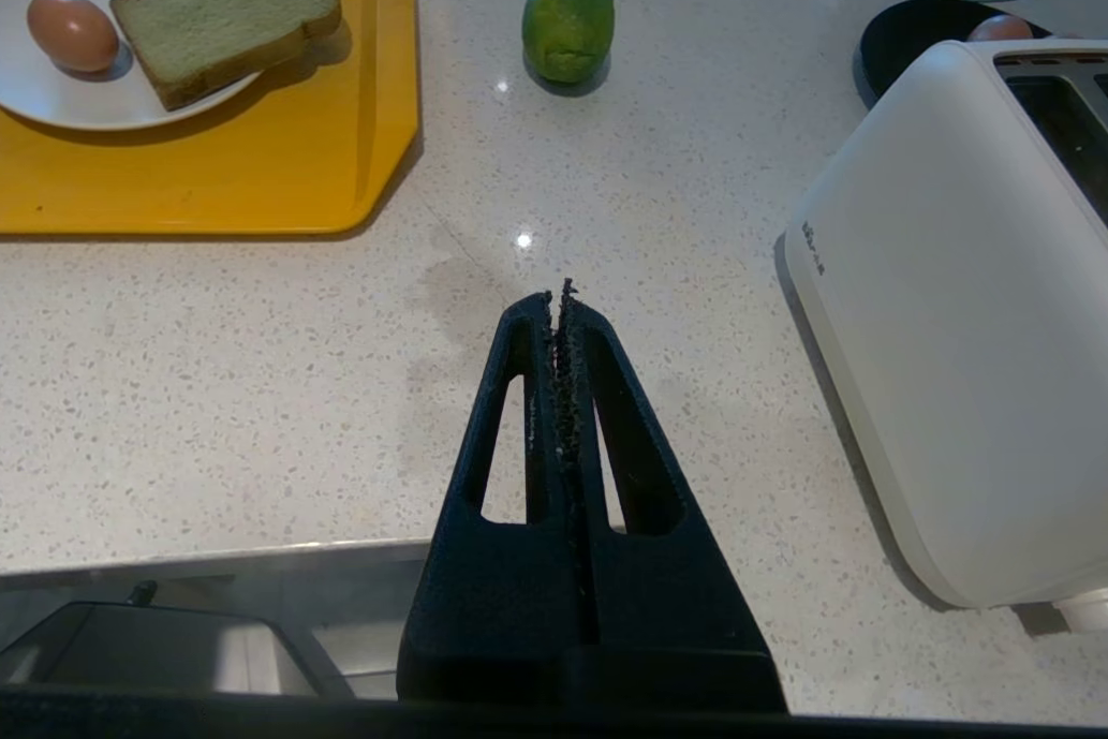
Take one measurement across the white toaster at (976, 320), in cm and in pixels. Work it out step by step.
True span ≈ 24.2 cm
Endpoints: (976, 41), (976, 607)
Apparent span = 607 − 41 = 566 px
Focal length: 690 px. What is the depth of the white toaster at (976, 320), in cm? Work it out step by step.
Depth = focal length × true span / apparent span = 690 × 24.2 / 566 = 29.5 cm
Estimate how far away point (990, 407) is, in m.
0.274
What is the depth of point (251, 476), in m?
0.331
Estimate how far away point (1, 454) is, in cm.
32.4
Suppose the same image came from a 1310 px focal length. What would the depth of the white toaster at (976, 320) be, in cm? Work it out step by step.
Depth = focal length × true span / apparent span = 1310 × 24.2 / 566 = 56.0 cm
